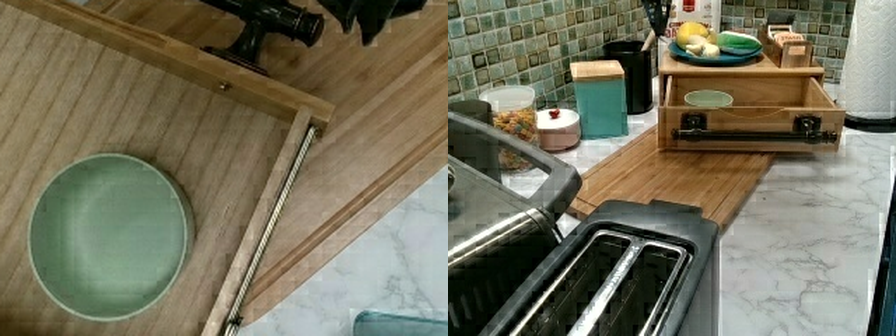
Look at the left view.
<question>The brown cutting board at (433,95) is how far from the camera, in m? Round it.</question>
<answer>0.43</answer>
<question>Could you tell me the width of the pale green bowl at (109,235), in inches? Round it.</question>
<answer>5</answer>
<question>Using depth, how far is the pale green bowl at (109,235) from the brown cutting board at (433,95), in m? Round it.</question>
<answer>0.28</answer>
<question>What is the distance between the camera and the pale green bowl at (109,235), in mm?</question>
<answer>415</answer>
